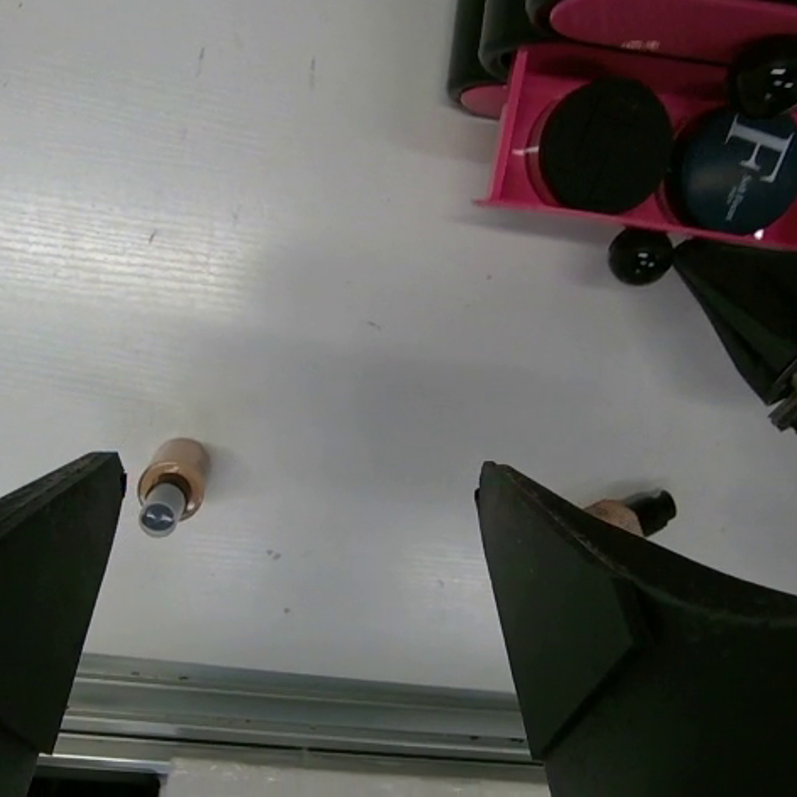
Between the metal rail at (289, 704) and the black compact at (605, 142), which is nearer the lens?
The black compact
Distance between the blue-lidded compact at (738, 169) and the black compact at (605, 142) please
2.8 in
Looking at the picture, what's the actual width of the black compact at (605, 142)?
2.5 in
